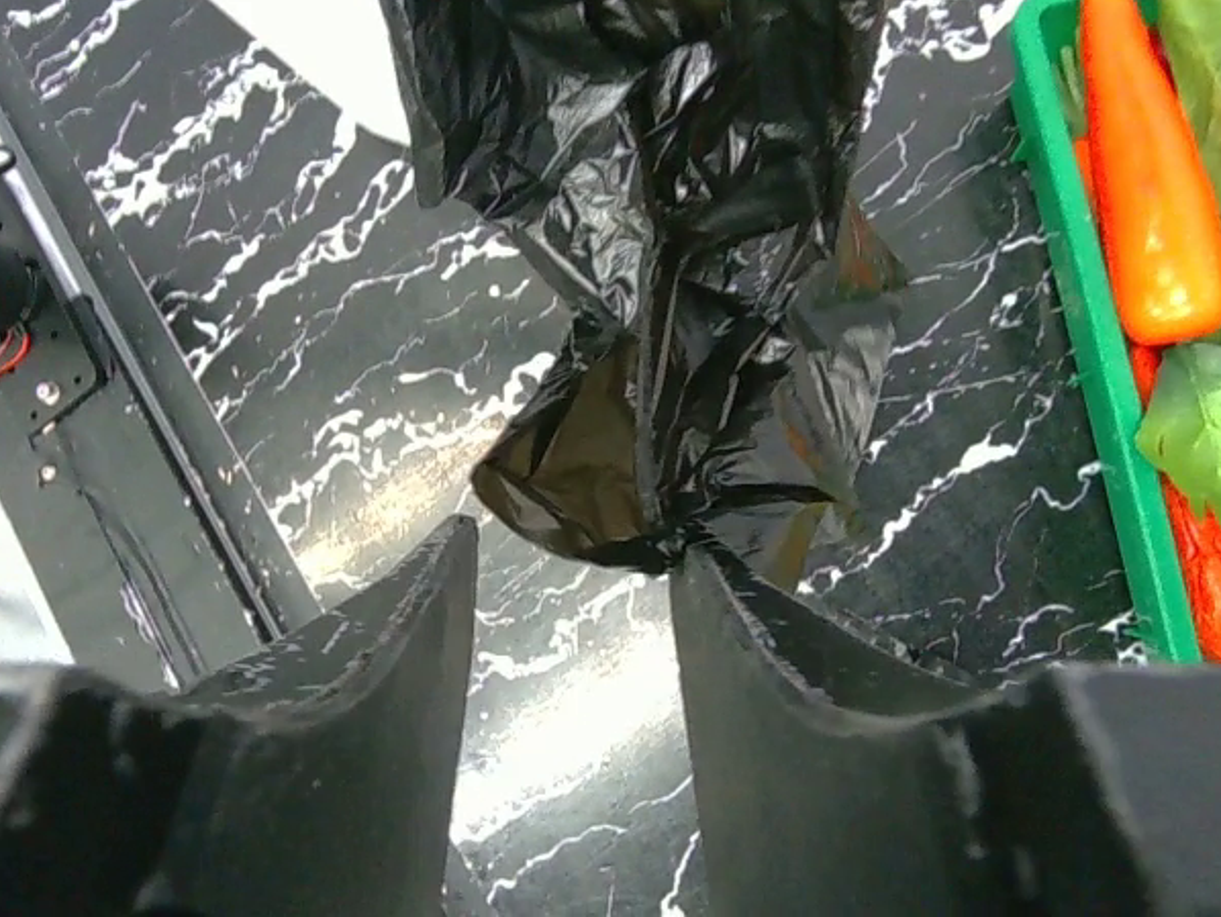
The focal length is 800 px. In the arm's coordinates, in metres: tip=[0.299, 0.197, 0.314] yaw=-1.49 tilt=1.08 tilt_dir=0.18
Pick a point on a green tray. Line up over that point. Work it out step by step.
Green tray: at (1048, 17)
Going straight down, the gripper lands at: (576, 539)
Gap right in the picture ≈ 0.188 m
Gap up in the picture ≈ 0.263 m
Picture right, in the arm's axes = (cos(yaw), sin(yaw)) = (cos(-1.49), sin(-1.49)) = (0.081, -0.997)
Picture up, in the arm's axes = (-sin(yaw), cos(yaw)) = (0.997, 0.081)
Move = gap right × picture right + gap up × picture up = 0.188 × (0.081, -0.997) + 0.263 × (0.997, 0.081) = (0.277, -0.166) m
New position = tip + move = (0.299, 0.197) + (0.277, -0.166) = (0.576, 0.031) m
Length of the move = √(0.277² + (-0.166)²) = 0.323 m
Lined up already (within 0.02 m)? 0.323 ≥ 0.02, so no
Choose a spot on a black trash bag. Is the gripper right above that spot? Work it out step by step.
Black trash bag: at (640, 101)
Going straight down, the gripper lands at: (576, 539)
Gap right in the picture ≈ 0.017 m
Gap up in the picture ≈ 0.074 m
Picture right, in the arm's axes = (cos(yaw), sin(yaw)) = (cos(-1.49), sin(-1.49)) = (0.081, -0.997)
Picture up, in the arm's axes = (-sin(yaw), cos(yaw)) = (0.997, 0.081)
Move = gap right × picture right + gap up × picture up = 0.017 × (0.081, -0.997) + 0.074 × (0.997, 0.081) = (0.075, -0.011) m
New position = tip + move = (0.299, 0.197) + (0.075, -0.011) = (0.374, 0.186) m
Length of the move = √(0.075² + (-0.011)²) = 0.076 m
Lined up (within 0.02 m)? 0.076 ≥ 0.02, so no
